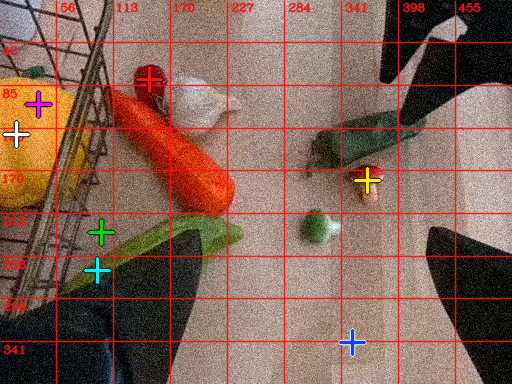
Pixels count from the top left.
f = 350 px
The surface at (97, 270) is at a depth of 228 mm.
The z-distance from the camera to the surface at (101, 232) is 271 mm.
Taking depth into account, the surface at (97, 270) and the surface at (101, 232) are 50 mm apart.
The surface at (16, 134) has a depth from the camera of 214 mm.
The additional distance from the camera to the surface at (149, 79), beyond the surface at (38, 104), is 65 mm.
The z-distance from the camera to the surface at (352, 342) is 276 mm.
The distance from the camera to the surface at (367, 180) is 300 mm.
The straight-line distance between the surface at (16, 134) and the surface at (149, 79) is 109 mm.
